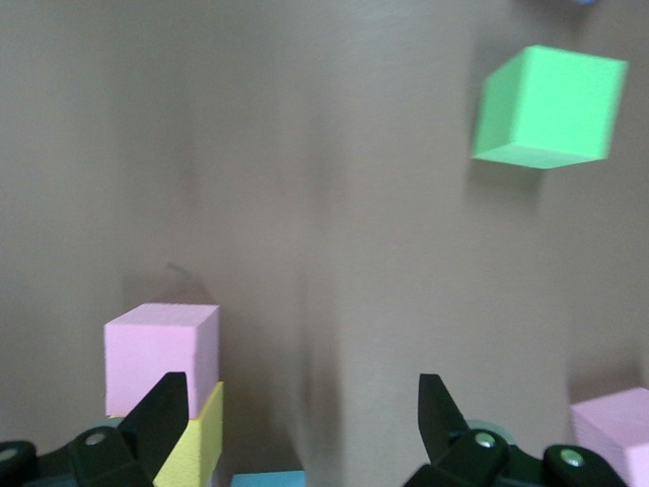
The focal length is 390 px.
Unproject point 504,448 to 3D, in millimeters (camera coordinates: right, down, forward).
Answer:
(46, 52, 101)

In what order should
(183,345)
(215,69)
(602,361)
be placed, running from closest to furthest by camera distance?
(183,345) < (215,69) < (602,361)

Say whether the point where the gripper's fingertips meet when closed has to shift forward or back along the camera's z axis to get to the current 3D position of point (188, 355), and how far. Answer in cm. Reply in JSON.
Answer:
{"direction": "forward", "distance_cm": 8.7}

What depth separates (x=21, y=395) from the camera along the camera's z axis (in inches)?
12.24

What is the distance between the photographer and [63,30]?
0.940 ft

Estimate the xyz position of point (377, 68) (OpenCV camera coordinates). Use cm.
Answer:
(3.8, -13.5, 29.6)

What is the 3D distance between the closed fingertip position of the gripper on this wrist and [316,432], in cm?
18.0

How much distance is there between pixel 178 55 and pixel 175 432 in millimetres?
264

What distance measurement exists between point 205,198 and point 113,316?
11.9cm

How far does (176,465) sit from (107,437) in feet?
0.586

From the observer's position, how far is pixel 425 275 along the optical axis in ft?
1.022

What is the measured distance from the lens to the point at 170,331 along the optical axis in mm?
249

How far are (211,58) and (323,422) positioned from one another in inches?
11.72

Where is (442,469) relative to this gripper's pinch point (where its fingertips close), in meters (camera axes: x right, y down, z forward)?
(0.036, -0.013, -0.077)

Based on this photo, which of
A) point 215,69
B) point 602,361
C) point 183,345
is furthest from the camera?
point 602,361

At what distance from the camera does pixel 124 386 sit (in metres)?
0.249

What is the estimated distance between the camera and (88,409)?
1.030 ft

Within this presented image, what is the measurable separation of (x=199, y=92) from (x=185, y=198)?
0.080m

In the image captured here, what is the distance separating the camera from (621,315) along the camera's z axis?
31.9cm

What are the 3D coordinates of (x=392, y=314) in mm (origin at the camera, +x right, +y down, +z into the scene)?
(52, 53, 314)

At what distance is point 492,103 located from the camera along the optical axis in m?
0.283

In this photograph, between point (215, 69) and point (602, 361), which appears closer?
point (215, 69)

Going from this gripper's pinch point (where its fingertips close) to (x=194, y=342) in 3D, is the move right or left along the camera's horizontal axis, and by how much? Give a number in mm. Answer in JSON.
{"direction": "left", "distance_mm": 75}

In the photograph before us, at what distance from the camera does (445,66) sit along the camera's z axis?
0.975 feet

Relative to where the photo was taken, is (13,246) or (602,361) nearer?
(13,246)

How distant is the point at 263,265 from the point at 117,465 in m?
0.221

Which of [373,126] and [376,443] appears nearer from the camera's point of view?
[373,126]
